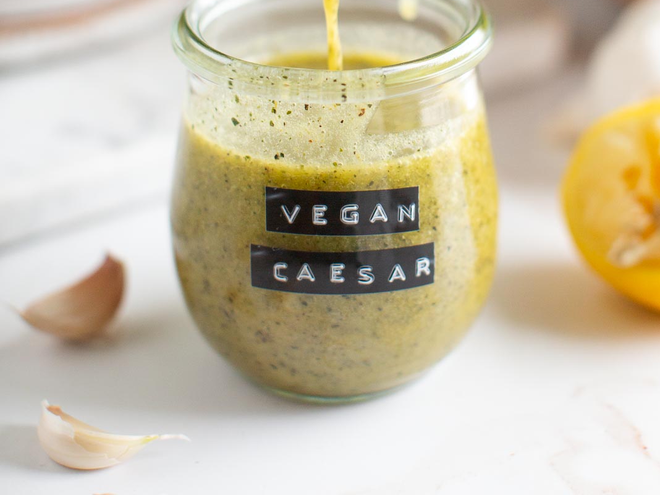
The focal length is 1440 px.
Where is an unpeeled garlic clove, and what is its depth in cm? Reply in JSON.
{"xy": [86, 442], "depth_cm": 29.9}
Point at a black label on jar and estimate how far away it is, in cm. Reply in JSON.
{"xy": [342, 269], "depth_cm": 29.6}
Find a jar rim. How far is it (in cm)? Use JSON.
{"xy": [332, 80], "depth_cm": 28.9}
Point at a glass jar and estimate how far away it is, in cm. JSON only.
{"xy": [334, 178], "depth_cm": 29.3}
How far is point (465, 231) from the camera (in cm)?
31.0
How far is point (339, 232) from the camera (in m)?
0.29
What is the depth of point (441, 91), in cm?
30.4
